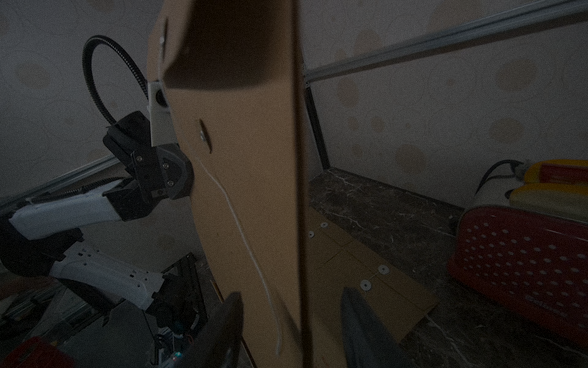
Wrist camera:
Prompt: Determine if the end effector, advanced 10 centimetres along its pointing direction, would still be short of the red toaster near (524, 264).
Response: Yes.

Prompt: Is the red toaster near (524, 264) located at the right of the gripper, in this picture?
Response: Yes.

